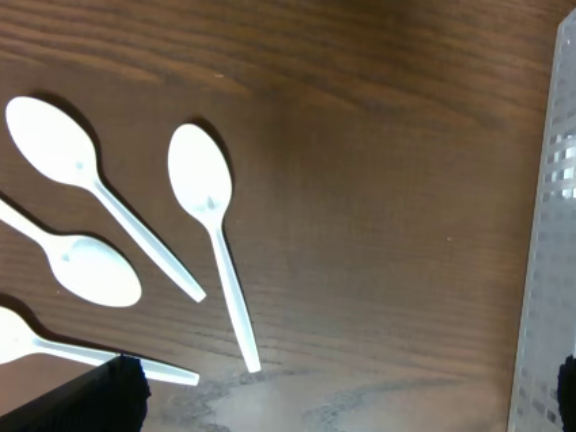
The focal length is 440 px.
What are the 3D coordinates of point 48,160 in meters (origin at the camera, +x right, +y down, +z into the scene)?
(-0.152, -0.035, 0.305)

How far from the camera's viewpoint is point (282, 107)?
1.004 ft

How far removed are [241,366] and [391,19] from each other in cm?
26.2

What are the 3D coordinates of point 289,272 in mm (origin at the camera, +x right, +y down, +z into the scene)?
(2, 39, 302)

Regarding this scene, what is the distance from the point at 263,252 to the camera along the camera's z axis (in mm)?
303

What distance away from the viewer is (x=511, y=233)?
298 mm

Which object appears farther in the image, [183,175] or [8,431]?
[183,175]

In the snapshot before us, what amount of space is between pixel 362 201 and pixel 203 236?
110 millimetres

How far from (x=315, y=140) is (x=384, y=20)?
98 millimetres

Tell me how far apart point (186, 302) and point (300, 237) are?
0.286ft

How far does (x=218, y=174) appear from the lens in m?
0.301

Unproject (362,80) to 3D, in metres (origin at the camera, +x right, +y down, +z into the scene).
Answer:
(0.053, -0.094, 0.305)

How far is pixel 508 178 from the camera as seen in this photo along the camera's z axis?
30.0 cm

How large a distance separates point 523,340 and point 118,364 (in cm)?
28.5

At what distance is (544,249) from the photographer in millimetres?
277

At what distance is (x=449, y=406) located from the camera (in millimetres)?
296

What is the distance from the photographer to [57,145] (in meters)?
0.304

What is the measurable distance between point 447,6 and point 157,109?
0.215m

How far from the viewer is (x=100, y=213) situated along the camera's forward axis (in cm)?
30.7

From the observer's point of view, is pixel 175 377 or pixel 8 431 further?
pixel 175 377
